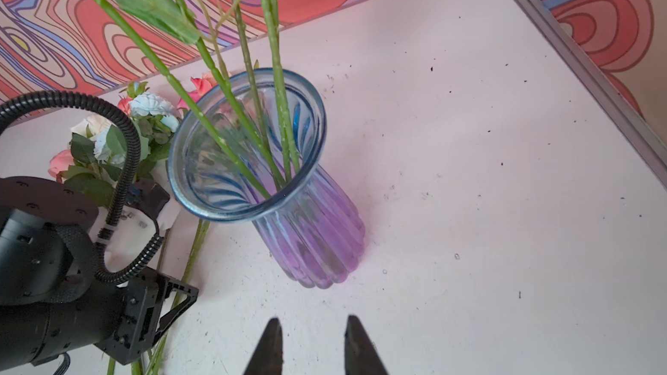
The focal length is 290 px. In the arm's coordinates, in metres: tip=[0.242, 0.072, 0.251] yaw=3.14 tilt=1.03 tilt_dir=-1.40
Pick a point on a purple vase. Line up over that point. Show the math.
Purple vase: at (309, 225)
Going straight down, the gripper lands at: (371, 345)
Gap right in the image ~ -0.026 m
Gap up in the image ~ 0.072 m
Image right, in the arm's axes = (cos(yaw), sin(yaw)) = (cos(3.14), sin(3.14)) = (-1.000, 0.002)
Image up, in the arm's axes = (-sin(yaw), cos(yaw)) = (-0.002, -1.000)
Move = gap right * image right + gap up * image up = -0.026 * (-1.000, 0.002) + 0.072 * (-0.002, -1.000) = (0.026, -0.072) m
Target = tip + move = (0.242, 0.072) + (0.026, -0.072) = (0.268, 0.000) m
Length of the move = sqrt(0.026**2 + (-0.072)**2) = 0.077 m
Lined up before moving (within 0.02 m)? 0.077 >= 0.02, so no
